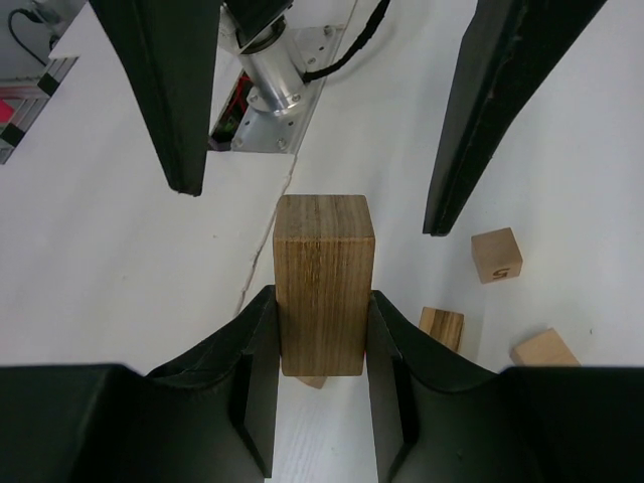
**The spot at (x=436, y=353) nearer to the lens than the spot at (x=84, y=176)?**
Yes

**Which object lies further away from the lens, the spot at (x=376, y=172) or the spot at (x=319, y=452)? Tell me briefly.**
Probably the spot at (x=376, y=172).

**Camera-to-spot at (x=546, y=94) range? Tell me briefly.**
Depth: 36.8cm.

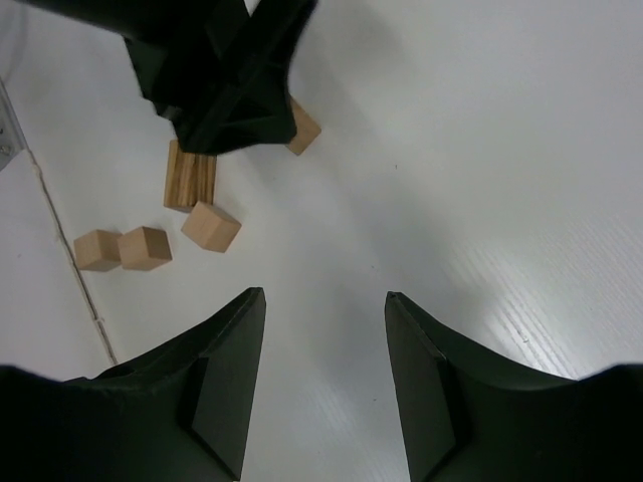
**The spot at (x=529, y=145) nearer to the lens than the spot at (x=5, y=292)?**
Yes

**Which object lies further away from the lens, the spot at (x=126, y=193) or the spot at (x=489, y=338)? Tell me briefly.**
Probably the spot at (x=126, y=193).

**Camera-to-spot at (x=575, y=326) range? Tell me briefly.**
Depth: 25.0cm.

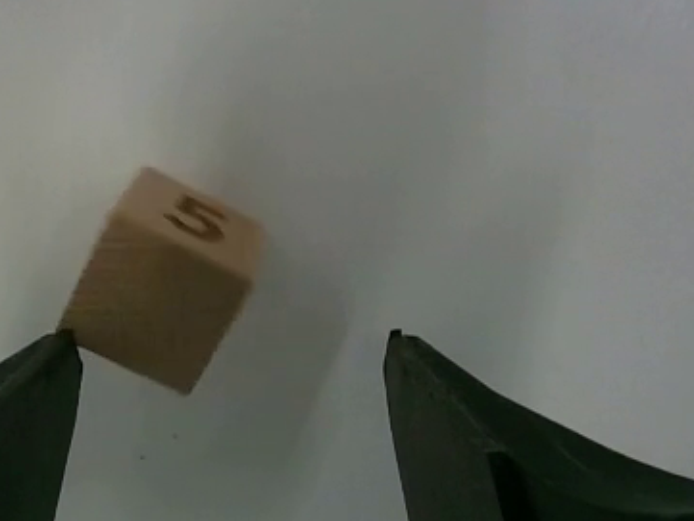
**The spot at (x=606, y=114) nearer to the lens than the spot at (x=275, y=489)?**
Yes

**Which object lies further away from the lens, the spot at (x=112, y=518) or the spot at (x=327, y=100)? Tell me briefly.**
Probably the spot at (x=112, y=518).

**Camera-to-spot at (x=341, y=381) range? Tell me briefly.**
Depth: 17.9cm.

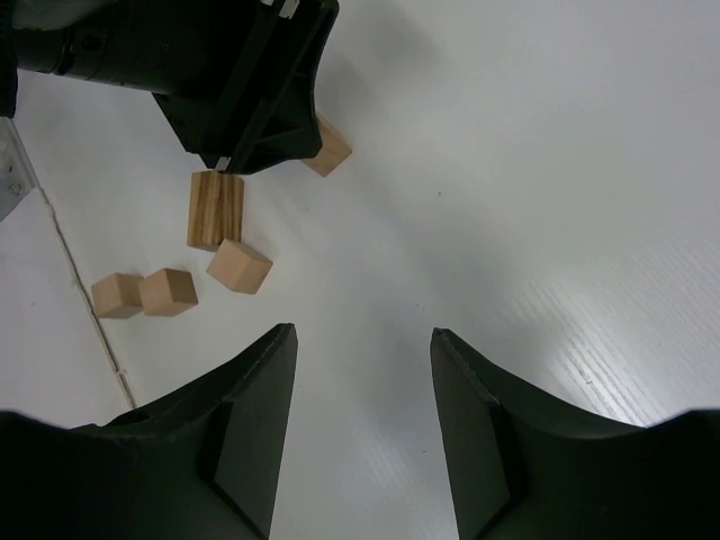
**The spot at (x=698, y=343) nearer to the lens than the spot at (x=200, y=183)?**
Yes

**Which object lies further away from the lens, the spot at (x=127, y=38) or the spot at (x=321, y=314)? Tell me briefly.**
Probably the spot at (x=321, y=314).

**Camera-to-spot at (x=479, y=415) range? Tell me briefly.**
Depth: 8.3cm.

